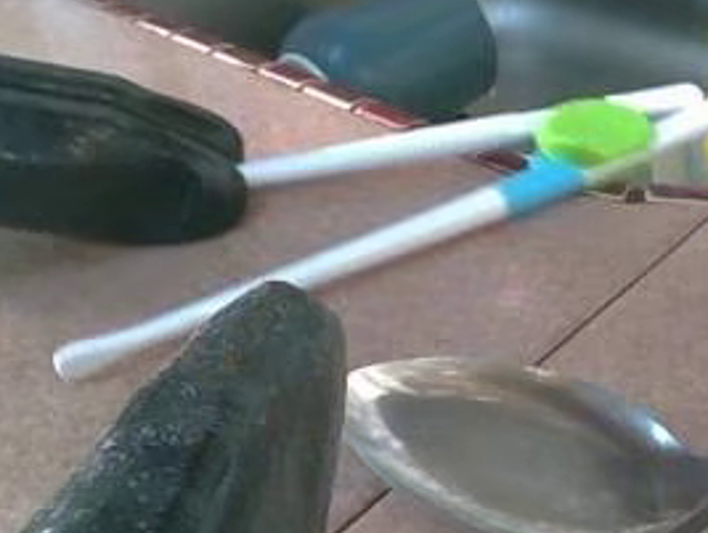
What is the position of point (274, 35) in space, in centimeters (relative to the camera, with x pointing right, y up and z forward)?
(-4.0, 12.2, 58.0)

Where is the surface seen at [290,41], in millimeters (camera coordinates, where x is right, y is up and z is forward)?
(-30, 109, 532)

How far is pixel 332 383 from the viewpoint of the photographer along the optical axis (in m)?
0.10

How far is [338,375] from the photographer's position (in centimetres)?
10.4

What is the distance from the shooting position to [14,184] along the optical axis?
0.22 m

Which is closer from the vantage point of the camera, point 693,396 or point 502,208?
point 693,396

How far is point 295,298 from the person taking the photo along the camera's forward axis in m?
0.10

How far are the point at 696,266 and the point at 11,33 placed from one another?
23.5 cm

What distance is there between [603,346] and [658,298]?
17 mm

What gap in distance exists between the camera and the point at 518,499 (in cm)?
15.8

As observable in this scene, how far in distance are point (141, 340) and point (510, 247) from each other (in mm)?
75

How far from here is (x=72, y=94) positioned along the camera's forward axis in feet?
0.76

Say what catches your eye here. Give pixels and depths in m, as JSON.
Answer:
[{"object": "spoon", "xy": [515, 457], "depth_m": 0.162}]

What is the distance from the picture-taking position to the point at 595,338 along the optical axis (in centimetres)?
19.2

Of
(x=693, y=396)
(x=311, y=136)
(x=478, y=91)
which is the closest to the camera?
(x=693, y=396)

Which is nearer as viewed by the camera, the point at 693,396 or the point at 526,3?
the point at 693,396

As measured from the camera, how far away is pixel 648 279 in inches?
7.98

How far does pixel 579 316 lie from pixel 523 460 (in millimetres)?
44
